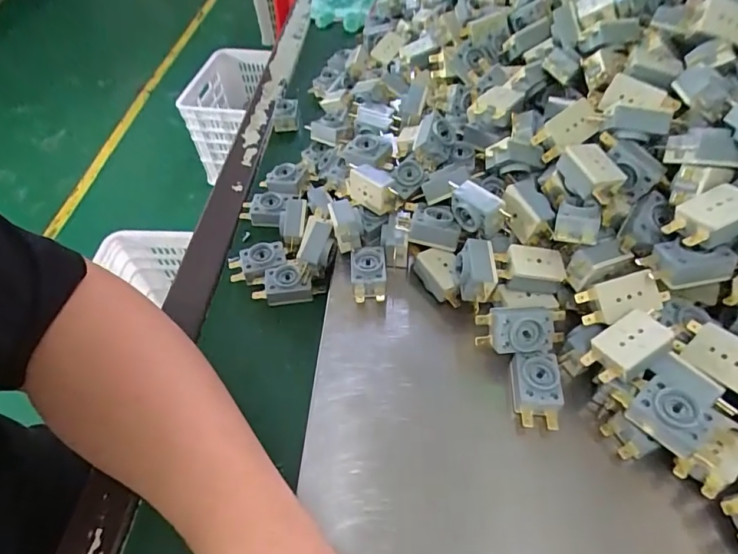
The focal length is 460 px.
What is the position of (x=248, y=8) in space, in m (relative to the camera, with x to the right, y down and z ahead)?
(-0.598, -1.333, 2.302)

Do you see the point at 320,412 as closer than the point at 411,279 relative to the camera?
Yes

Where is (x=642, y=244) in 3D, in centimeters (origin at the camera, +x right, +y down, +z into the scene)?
(17.9, -2.1, 30.2)

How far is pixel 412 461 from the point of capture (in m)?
0.281

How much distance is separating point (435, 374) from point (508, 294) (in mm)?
77

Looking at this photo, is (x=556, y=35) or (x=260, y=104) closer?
(x=556, y=35)

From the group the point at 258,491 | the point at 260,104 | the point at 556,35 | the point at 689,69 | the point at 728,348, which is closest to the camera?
the point at 258,491

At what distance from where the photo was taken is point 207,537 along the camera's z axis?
222mm

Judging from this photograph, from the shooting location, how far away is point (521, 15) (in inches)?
18.55

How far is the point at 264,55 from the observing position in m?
1.584

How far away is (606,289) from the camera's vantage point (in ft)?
0.964

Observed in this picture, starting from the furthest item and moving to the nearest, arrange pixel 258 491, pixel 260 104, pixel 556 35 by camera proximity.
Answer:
pixel 260 104
pixel 556 35
pixel 258 491

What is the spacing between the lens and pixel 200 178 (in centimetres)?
179.5

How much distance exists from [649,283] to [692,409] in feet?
0.257

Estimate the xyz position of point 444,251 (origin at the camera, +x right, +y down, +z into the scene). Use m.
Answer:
(0.056, -0.019, 0.346)

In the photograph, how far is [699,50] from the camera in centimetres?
33.1

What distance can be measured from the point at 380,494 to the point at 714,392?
19.9 centimetres

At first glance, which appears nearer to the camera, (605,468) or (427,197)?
(605,468)

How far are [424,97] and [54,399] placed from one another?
0.397 metres

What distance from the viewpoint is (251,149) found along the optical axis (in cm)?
51.2

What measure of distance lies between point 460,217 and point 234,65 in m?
1.728

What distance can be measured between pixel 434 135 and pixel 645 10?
0.203m

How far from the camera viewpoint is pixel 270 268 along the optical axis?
15.13 inches
